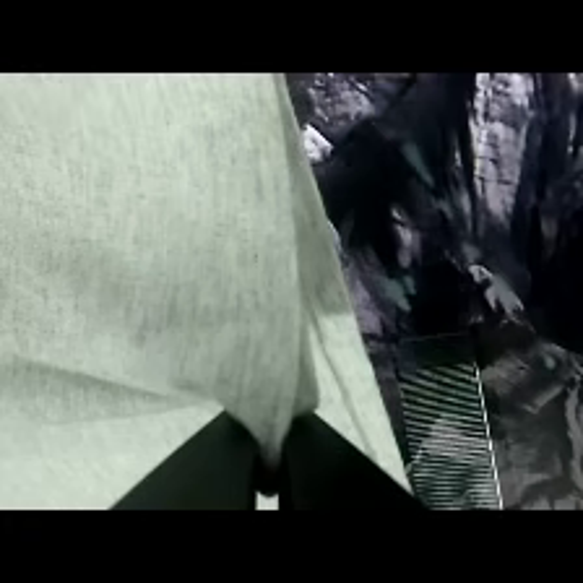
greater camera distance (pixel (x=316, y=212), pixel (x=121, y=482)): pixel (x=121, y=482)
greater camera distance (pixel (x=308, y=451), pixel (x=511, y=206)): pixel (x=511, y=206)
pixel (x=422, y=136) distance to camera: 18 cm
